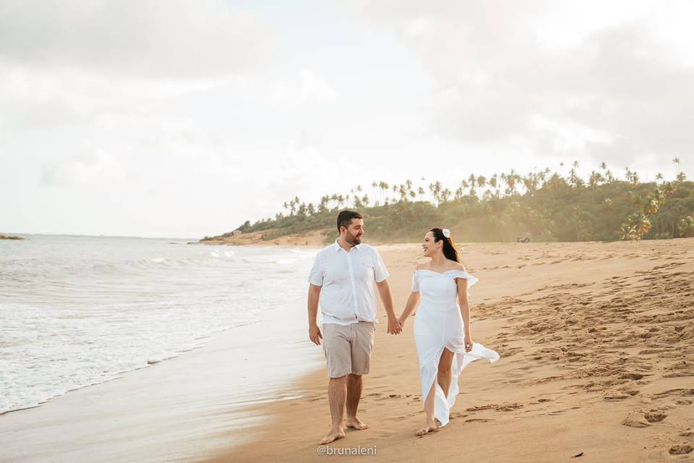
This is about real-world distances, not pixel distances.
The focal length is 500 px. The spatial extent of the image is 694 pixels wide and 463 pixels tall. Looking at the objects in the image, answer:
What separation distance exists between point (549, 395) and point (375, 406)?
5.93 ft

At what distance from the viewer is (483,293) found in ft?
44.8

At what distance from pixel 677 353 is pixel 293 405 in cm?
428

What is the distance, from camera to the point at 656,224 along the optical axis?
73312mm

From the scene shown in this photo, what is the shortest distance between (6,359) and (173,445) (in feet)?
20.0

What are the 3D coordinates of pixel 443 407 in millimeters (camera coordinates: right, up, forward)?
(868, -1584, 4531)

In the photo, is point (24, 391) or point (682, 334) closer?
point (682, 334)

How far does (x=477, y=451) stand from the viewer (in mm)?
3777

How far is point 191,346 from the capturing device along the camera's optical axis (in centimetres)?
1020

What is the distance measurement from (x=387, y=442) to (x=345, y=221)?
202 cm

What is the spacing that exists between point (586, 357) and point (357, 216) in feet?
11.0

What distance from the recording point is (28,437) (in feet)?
18.2

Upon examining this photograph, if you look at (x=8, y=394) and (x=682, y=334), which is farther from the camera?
(x=8, y=394)

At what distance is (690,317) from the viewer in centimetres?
673

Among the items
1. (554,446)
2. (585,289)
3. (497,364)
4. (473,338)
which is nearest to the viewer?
(554,446)

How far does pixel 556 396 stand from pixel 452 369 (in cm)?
103

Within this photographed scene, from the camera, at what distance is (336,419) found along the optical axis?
14.9 feet

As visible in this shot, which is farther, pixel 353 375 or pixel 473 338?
pixel 473 338

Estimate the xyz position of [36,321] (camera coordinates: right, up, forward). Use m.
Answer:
(-7.97, -2.31, 12.93)

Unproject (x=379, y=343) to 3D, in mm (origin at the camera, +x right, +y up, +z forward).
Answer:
(585, -2044, 9156)

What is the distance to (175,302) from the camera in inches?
664

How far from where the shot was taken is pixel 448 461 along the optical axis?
3713mm

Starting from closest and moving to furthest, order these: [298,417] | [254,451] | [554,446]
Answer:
[554,446], [254,451], [298,417]
